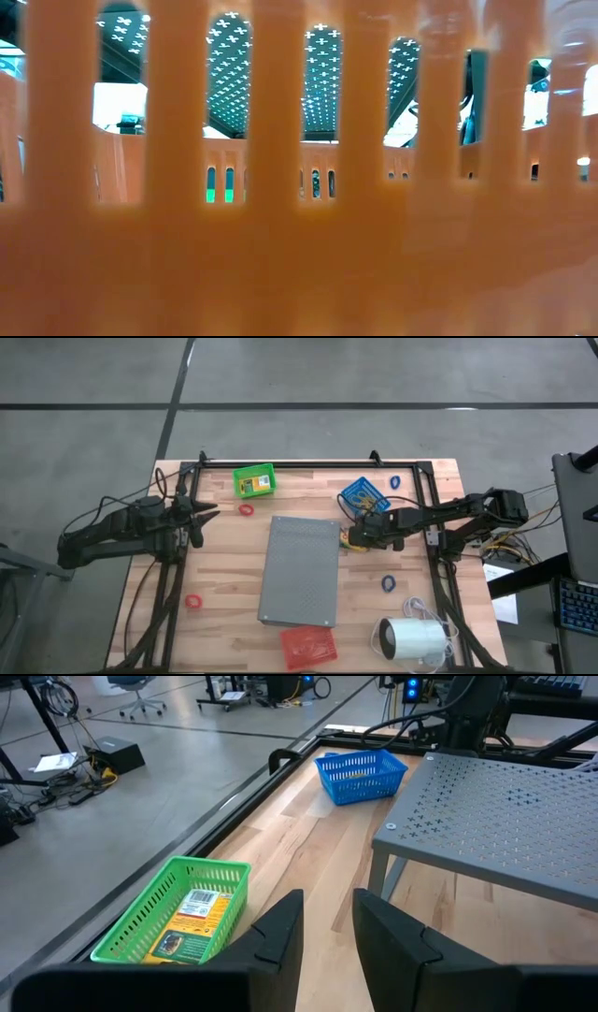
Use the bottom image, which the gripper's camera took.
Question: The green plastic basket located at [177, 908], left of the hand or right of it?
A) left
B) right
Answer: A) left

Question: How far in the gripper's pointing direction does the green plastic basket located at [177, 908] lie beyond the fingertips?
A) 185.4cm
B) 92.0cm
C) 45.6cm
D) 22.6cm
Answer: D) 22.6cm

